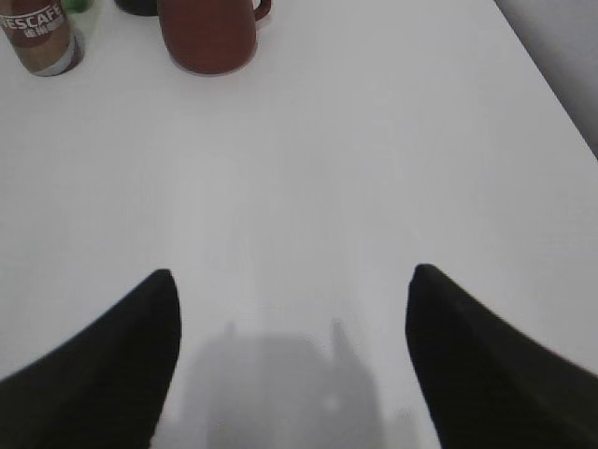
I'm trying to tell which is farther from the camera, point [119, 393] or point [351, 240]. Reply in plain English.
Checking point [119, 393] against point [351, 240], the farther from the camera turns out to be point [351, 240].

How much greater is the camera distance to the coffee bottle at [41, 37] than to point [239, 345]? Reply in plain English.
Along the optical axis, the coffee bottle at [41, 37] is offset behind point [239, 345] by 76 millimetres.

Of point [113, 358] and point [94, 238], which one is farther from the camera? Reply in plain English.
Between point [94, 238] and point [113, 358], the more distant from the lens is point [94, 238].

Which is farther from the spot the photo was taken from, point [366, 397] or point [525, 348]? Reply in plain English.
Of point [366, 397] and point [525, 348], the camera is farther from point [366, 397].

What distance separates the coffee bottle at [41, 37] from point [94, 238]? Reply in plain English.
The straight-line distance between the coffee bottle at [41, 37] and point [94, 238] is 156 millimetres.

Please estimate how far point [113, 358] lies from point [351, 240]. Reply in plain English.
A straight line from point [113, 358] to point [351, 240] would be 225 millimetres long.

